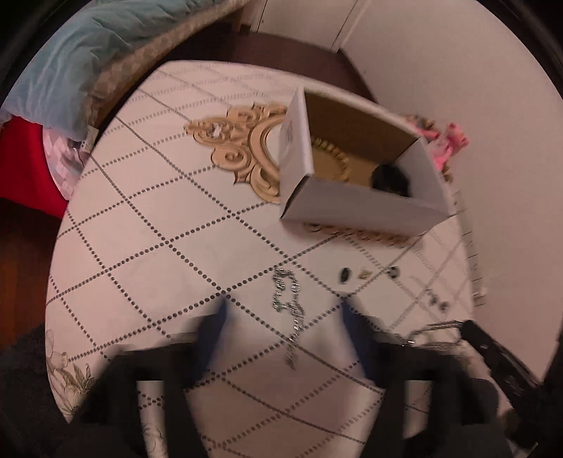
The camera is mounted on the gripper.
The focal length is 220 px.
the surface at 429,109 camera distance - 73.5 centimeters.
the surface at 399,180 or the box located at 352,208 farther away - The surface at 399,180.
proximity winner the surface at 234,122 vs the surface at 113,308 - The surface at 113,308.
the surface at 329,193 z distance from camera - 15.3 centimeters.
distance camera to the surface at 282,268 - 18.3 centimeters.
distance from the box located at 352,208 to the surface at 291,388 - 16.0 centimeters.
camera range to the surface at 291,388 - 14.8 centimeters.
